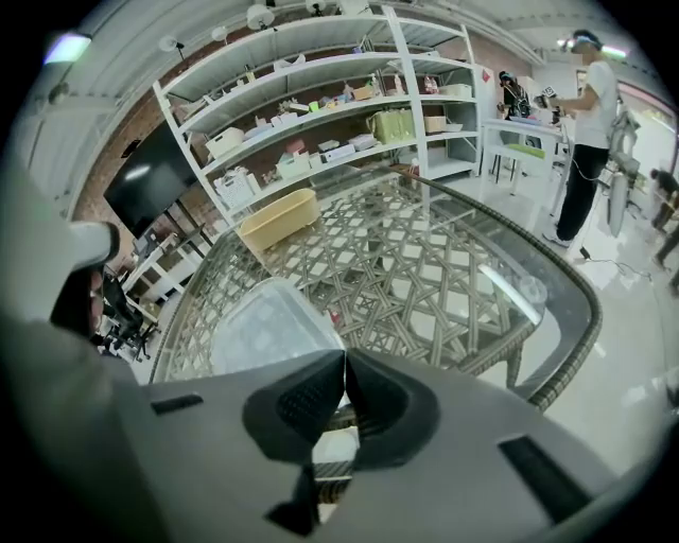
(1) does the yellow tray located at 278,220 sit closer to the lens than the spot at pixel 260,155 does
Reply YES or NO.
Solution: YES.
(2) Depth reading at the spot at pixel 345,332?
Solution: 14.9 centimeters.
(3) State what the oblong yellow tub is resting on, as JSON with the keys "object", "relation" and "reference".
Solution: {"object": "yellow tub", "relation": "on", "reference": "glass-topped table"}
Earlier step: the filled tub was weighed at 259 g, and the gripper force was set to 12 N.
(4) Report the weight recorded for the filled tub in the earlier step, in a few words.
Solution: 259 g
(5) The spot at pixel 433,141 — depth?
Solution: 176.1 centimeters.
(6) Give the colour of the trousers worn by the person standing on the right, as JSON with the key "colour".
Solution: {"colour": "black"}
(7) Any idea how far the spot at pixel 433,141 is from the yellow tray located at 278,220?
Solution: 270.7 centimeters.
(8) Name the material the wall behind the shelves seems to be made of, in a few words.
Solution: Reddish-brown brick
